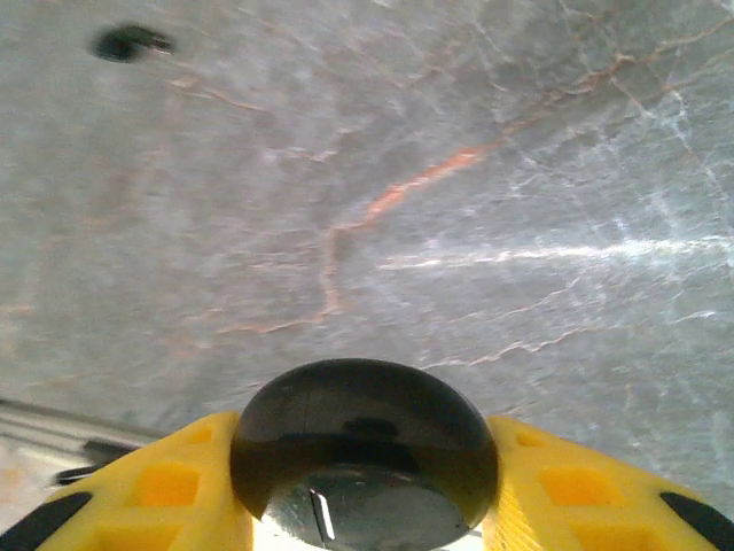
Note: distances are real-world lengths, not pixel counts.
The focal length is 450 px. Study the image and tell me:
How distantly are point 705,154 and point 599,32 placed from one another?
0.048m

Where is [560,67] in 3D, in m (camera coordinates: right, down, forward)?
(0.057, -0.062, 0.136)

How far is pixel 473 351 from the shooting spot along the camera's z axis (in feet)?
0.666

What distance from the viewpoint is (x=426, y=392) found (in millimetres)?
74

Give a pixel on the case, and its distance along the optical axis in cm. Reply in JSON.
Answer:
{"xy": [343, 460], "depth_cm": 6.6}

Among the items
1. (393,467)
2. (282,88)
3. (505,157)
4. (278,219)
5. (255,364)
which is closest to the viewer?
(393,467)

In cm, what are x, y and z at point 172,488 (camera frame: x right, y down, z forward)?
(-3.1, 3.4, 7.0)

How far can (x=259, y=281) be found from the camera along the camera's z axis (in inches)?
9.30

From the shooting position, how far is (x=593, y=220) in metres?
0.154

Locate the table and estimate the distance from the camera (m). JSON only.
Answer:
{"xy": [482, 207], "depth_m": 0.167}

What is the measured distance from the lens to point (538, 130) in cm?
14.7

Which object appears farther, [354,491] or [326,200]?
[326,200]

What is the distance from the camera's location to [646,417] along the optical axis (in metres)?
0.184

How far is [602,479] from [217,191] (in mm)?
198

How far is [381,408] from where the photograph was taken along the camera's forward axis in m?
0.070

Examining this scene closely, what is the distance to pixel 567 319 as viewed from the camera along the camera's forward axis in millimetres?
176

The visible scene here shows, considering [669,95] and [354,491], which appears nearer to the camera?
[354,491]

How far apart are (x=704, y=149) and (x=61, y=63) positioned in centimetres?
27.1

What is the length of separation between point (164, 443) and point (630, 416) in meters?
0.184
